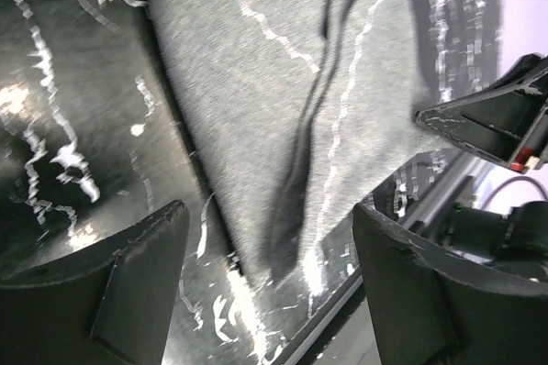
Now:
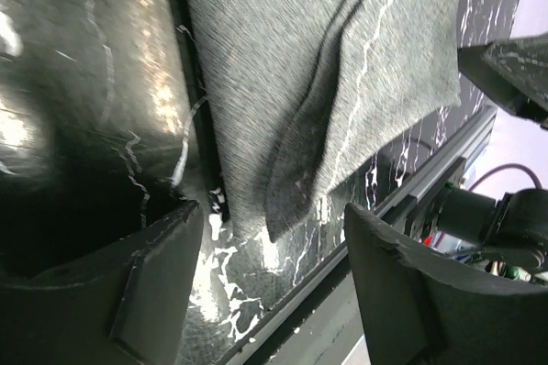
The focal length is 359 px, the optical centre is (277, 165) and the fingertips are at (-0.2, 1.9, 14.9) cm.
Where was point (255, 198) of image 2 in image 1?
[260, 256]
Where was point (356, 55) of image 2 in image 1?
[327, 134]
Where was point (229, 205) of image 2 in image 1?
[242, 264]
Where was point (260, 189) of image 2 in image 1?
[263, 249]
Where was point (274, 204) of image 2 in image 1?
[275, 259]
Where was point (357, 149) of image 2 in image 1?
[338, 206]
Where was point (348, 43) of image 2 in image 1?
[317, 127]
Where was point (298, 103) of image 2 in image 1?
[285, 179]
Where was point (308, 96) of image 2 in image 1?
[292, 173]
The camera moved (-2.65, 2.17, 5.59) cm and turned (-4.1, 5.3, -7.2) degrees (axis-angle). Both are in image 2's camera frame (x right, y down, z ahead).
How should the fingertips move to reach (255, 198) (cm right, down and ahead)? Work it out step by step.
Same point in image 1: (260, 256)
Lens distortion: small
Corrected for the turn = (260, 256) rotated by (4.1, -5.3, 7.2) degrees = (217, 225)
Parallax in x = 217 - 255 = -38 px
Pixels from centre = 217 - 277 = -60 px
Depth = (focal length * move right - pixels from centre * move ahead) / parallax = (359 * (-2.65) - (-60) * 5.59) / (-38) = (-951.35 - (-335.4)) / (-38) = -615.95 / (-38) = 16.2 cm
Right of the camera = (x - centre x) * depth / focal length = (255 - 277) * 16.2 / 359 = -1.0 cm
Down from the camera = (y - centre y) * depth / focal length = (198 - 165) * 16.2 / 359 = 1.5 cm
From the fingertips = (right, down, depth) - fingertips = (-1.0, 1.5, 16.2) - (-0.2, 1.9, 14.9) = (-0.8, -0.4, 1.3) cm
Between the fingers? maybe
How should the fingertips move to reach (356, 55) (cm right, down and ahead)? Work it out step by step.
Same point in image 1: (327, 134)
Lens distortion: small
Corrected for the turn = (327, 134) rotated by (4.1, -5.3, 7.2) degrees = (299, 113)
Parallax in y = 113 - 55 = 58 px
Pixels from centre = 113 - 165 = -52 px
Depth = (focal length * move down - pixels from centre * move ahead) / parallax = (359 * 2.17 - (-52) * 5.59) / 58 = (779.03 - (-290.68)) / 58 = 1069.71 / 58 = 18.4 cm
Right of the camera = (x - centre x) * depth / focal length = (356 - 277) * 18.4 / 359 = 4.0 cm
Down from the camera = (y - centre y) * depth / focal length = (55 - 165) * 18.4 / 359 = -5.6 cm
From the fingertips = (right, down, depth) - fingertips = (4.0, -5.6, 18.4) - (-0.2, 1.9, 14.9) = (4.2, -7.5, 3.5) cm
Between the fingers? no
